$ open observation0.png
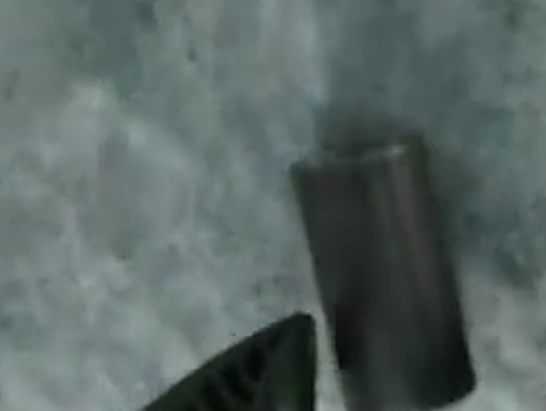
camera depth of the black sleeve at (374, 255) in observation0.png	12 centimeters.
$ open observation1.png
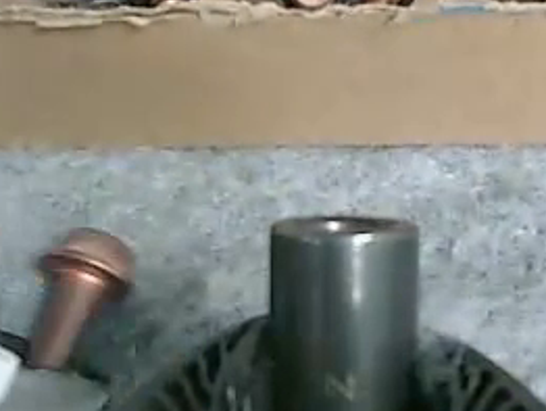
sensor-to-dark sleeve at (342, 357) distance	12 centimeters.
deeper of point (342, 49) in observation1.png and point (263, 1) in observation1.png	Point (263, 1) in observation1.png.
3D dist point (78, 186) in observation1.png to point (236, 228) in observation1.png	4 centimeters.
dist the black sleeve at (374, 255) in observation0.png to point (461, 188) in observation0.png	2 centimeters.
